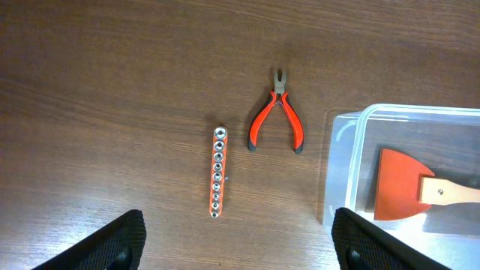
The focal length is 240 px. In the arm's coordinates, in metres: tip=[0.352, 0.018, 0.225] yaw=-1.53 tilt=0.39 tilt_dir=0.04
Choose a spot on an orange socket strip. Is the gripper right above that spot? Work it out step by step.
Orange socket strip: pixel (220, 138)
Spot straight below the gripper: (239, 149)
Offset right in the picture ≈ -0.024 m
Offset up in the picture ≈ 0.016 m
Picture right, in the arm's axes = (cos(yaw), sin(yaw)) = (cos(-1.53), sin(-1.53)) = (0.041, -0.999)
Picture up, in the arm's axes = (-sin(yaw), cos(yaw)) = (0.999, 0.041)
Move = offset right · picture right + offset up · picture up = -0.024 · (0.041, -0.999) + 0.016 · (0.999, 0.041) = (0.015, 0.025) m
New position = tip + move = (0.352, 0.018) + (0.015, 0.025) = (0.367, 0.043) m
Distance to move = √(0.015² + 0.025²) = 0.029 m
Lined up (within 0.02 m)? 0.029 ≥ 0.02, so no
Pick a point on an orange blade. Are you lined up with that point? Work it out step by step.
Orange blade: pixel (402, 171)
Spot straight below the gripper: (239, 149)
Offset right in the picture ≈ 0.219 m
Offset up in the picture ≈ -0.027 m
Picture right, in the arm's axes = (cos(yaw), sin(yaw)) = (cos(-1.53), sin(-1.53)) = (0.041, -0.999)
Picture up, in the arm's axes = (-sin(yaw), cos(yaw)) = (0.999, 0.041)
Move = offset right · picture right + offset up · picture up = 0.219 · (0.041, -0.999) + (-0.027) · (0.999, 0.041) = (-0.018, -0.220) m
New position = tip + move = (0.352, 0.018) + (-0.018, -0.220) = (0.334, -0.202) m
Distance to move = √((-0.018)² + (-0.220)²) = 0.221 m
Lined up (within 0.02 m)? 0.221 ≥ 0.02, so no
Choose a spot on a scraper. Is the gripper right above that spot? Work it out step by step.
Scraper: pixel (410, 190)
Spot straight below the gripper: (239, 149)
Offset right in the picture ≈ 0.230 m
Offset up in the picture ≈ -0.051 m
Picture right, in the arm's axes = (cos(yaw), sin(yaw)) = (cos(-1.53), sin(-1.53)) = (0.041, -0.999)
Picture up, in the arm's axes = (-sin(yaw), cos(yaw)) = (0.999, 0.041)
Move = offset right · picture right + offset up · picture up = 0.230 · (0.041, -0.999) + (-0.051) · (0.999, 0.041) = (-0.042, -0.232) m
New position = tip + move = (0.352, 0.018) + (-0.042, -0.232) = (0.310, -0.214) m
Distance to move = √((-0.042)² + (-0.232)²) = 0.236 m
Lined up (within 0.02 m)? 0.236 ≥ 0.02, so no
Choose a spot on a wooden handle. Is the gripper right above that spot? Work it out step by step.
Wooden handle: pixel (442, 192)
Spot straight below the gripper: (239, 149)
Offset right in the picture ≈ 0.268 m
Offset up in the picture ≈ -0.052 m
Picture right, in the arm's axes = (cos(yaw), sin(yaw)) = (cos(-1.53), sin(-1.53)) = (0.041, -0.999)
Picture up, in the arm's axes = (-sin(yaw), cos(yaw)) = (0.999, 0.041)
Move = offset right · picture right + offset up · picture up = 0.268 · (0.041, -0.999) + (-0.052) · (0.999, 0.041) = (-0.041, -0.270) m
New position = tip + move = (0.352, 0.018) + (-0.041, -0.270) = (0.311, -0.252) m
Distance to move = √((-0.041)² + (-0.270)²) = 0.273 m
Lined up (within 0.02 m)? 0.273 ≥ 0.02, so no
